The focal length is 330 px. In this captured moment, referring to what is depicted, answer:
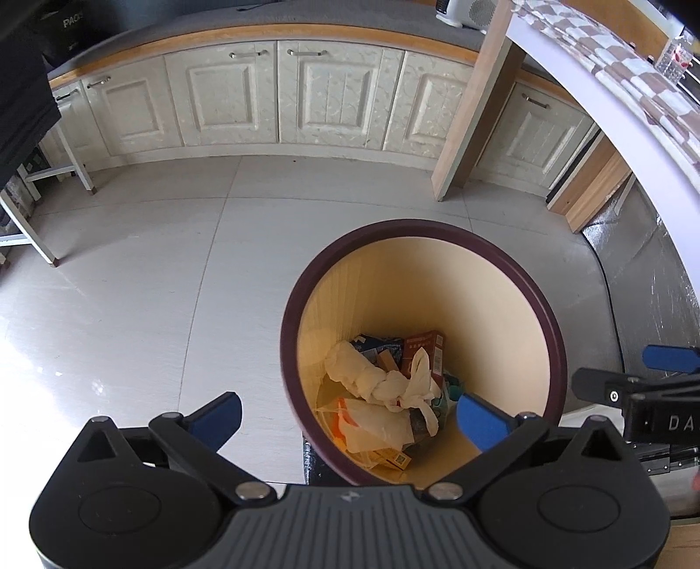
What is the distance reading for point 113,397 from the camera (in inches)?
25.35

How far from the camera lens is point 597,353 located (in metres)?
0.85

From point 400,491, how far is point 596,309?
4.013 ft

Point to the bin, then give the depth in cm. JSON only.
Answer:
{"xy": [556, 333], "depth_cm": 25.8}

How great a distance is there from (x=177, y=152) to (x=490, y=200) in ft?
3.73

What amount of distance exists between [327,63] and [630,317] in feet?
4.11

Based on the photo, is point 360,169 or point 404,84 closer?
point 404,84

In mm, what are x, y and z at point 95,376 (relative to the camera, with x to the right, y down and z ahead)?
(-662, 146, 653)

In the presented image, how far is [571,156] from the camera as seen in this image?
2.866 ft

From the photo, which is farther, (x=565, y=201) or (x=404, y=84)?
(x=565, y=201)

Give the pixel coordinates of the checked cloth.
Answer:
[635,88]

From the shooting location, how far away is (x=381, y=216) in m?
0.94

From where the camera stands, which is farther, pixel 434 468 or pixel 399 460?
pixel 399 460

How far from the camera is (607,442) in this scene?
6.9 cm

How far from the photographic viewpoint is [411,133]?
2.991 ft

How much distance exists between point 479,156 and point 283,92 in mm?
648

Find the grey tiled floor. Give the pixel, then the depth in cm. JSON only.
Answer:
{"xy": [131, 272], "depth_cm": 78.0}

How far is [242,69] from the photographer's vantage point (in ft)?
2.24

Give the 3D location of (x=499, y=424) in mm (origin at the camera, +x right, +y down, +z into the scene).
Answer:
(52, 37, 102)

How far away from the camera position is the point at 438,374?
395mm
